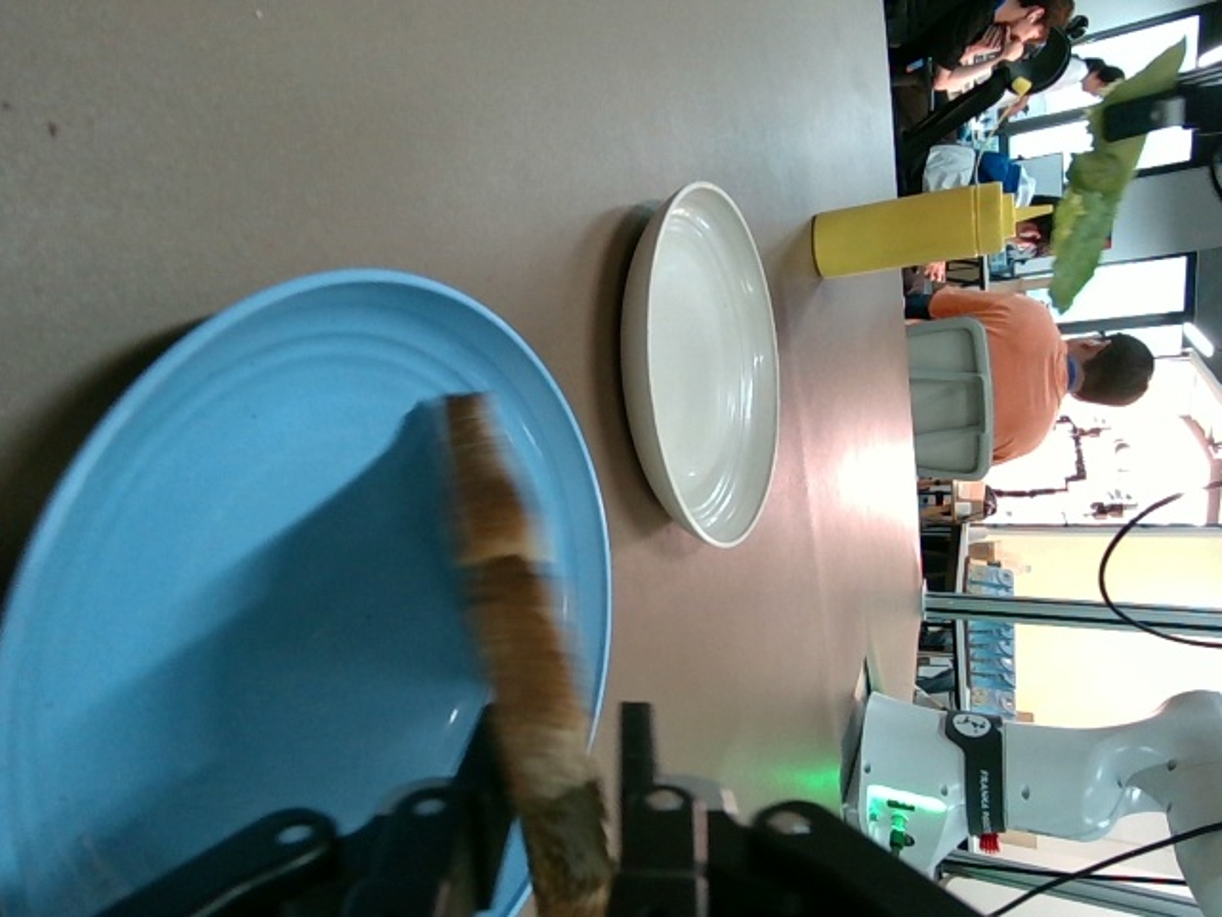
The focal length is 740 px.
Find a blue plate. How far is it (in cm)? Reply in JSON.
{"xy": [249, 574], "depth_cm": 17.8}
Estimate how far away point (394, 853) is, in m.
0.104
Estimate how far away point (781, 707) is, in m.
0.597
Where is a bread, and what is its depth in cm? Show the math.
Position in the image: (510, 633)
Opposite edges: (483, 668), (564, 648)
Size in pixels = √((564 − 483)² + (668 − 648)²) = 83 px
Real size ≈ 1.6 cm
Depth = focal length × real size / size in pixels = 740 × 1.6 / 83 = 14.3 cm
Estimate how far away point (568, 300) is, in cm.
32.6
